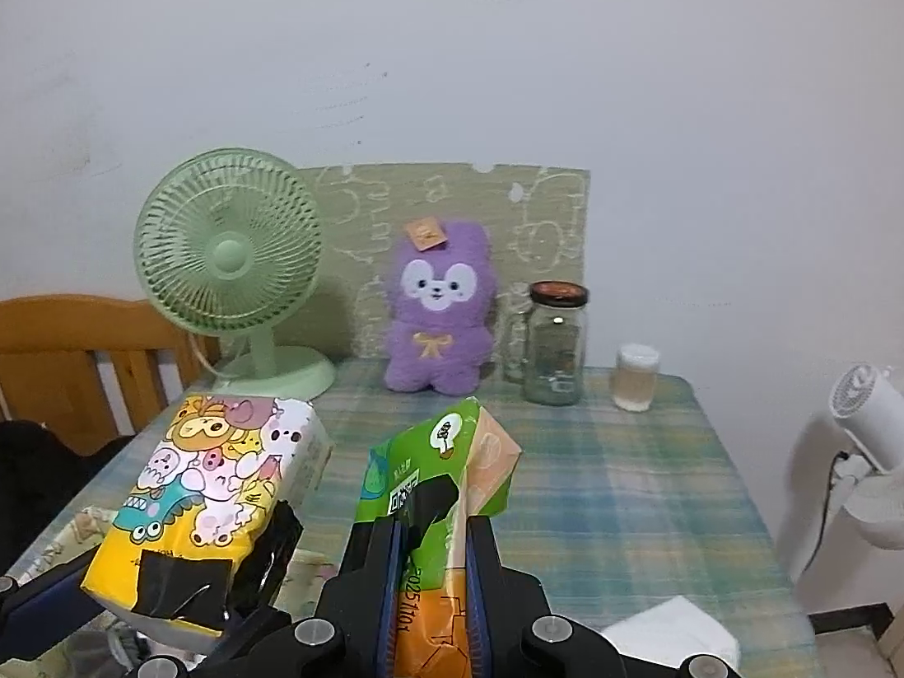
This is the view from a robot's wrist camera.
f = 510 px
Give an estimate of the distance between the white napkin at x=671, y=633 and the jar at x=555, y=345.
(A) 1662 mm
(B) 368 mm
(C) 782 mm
(B) 368 mm
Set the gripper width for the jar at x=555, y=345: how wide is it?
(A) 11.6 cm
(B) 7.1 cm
(B) 7.1 cm
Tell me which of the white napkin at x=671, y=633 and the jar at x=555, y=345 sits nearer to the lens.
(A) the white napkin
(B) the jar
(A) the white napkin
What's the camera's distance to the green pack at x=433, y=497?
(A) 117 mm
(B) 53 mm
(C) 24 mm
(A) 117 mm
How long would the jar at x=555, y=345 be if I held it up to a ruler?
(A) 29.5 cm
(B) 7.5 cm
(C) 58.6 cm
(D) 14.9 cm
(D) 14.9 cm
